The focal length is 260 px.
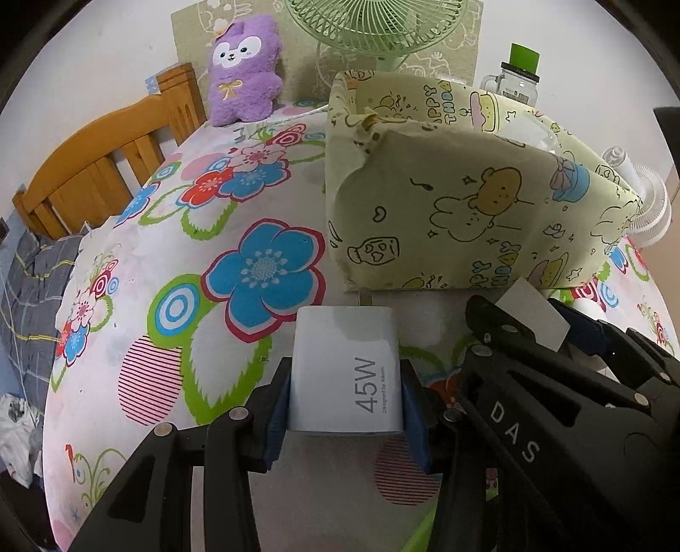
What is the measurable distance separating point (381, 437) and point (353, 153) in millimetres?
118

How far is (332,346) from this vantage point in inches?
4.23

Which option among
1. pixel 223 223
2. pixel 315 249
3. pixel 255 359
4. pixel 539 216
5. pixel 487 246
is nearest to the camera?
pixel 539 216

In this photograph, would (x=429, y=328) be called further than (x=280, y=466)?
Yes

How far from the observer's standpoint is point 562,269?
0.411 ft

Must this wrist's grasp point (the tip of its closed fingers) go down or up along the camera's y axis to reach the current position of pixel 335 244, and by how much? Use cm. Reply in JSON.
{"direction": "up", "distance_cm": 5.8}

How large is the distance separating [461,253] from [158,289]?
0.199 m

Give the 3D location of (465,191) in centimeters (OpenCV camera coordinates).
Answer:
(4.6, -3.9, 8.4)

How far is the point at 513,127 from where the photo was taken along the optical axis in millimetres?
163

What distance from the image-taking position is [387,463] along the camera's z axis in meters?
0.102

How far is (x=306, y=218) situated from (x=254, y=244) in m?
0.044

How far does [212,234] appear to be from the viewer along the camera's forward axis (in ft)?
0.614

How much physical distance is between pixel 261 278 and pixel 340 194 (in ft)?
0.299

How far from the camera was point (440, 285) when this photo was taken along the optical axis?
14.2 cm

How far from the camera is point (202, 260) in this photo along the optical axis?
6.78 inches

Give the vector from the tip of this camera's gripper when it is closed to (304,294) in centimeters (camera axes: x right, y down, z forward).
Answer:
(-2.3, -3.6, 2.3)

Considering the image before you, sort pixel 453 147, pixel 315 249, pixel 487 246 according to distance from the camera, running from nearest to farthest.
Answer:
pixel 453 147, pixel 487 246, pixel 315 249

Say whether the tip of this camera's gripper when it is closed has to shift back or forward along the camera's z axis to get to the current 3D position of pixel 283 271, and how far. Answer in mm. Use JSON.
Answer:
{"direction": "forward", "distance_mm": 33}

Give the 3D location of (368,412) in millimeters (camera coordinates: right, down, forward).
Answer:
(9, 44, 92)

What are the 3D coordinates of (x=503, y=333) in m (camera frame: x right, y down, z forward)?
(0.064, 0.015, 0.089)

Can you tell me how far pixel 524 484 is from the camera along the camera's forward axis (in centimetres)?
3.9

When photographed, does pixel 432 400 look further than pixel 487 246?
No

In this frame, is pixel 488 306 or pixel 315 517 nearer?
pixel 315 517

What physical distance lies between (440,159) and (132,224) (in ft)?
0.970

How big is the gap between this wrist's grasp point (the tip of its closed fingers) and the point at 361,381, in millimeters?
33

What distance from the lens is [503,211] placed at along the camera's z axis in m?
0.090

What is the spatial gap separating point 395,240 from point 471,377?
66 mm
